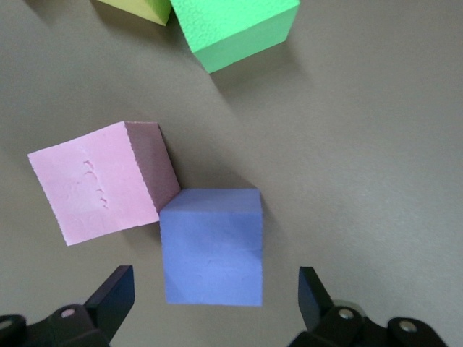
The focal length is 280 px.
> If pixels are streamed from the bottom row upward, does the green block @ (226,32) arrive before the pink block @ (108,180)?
no
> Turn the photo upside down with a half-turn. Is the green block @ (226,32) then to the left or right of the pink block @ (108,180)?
left
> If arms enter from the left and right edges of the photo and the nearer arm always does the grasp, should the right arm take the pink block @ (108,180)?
no
